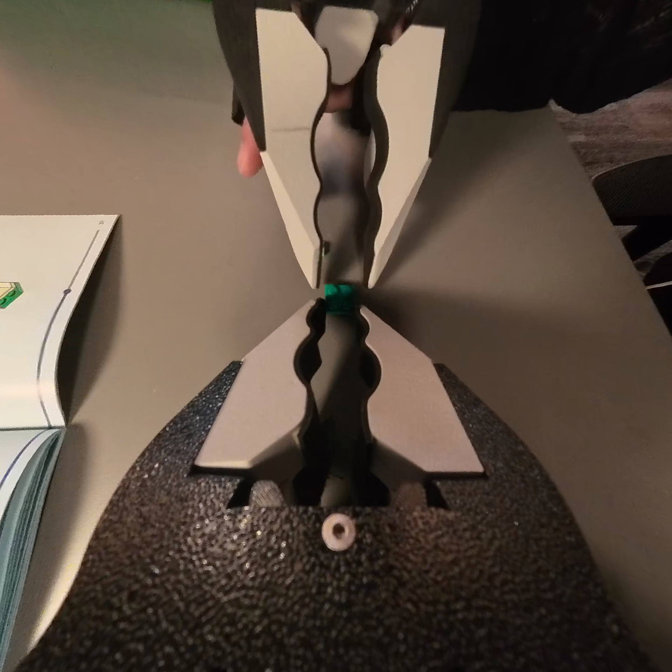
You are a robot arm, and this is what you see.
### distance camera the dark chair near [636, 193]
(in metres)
The distance from the camera to the dark chair near [636, 193] is 0.319 metres.

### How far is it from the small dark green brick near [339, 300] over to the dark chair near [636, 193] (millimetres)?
Measured in 3D, the distance from the small dark green brick near [339, 300] to the dark chair near [636, 193] is 404 millimetres.

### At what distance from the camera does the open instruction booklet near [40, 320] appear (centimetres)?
In camera coordinates, the open instruction booklet near [40, 320] has a depth of 13.2 centimetres.

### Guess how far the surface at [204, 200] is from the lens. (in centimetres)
In camera coordinates, the surface at [204, 200] has a depth of 17.7 centimetres.

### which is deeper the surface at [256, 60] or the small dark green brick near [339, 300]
In terms of distance to the camera, between the surface at [256, 60] and the small dark green brick near [339, 300] the larger belongs to the small dark green brick near [339, 300].

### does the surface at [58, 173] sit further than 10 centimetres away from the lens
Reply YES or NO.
YES

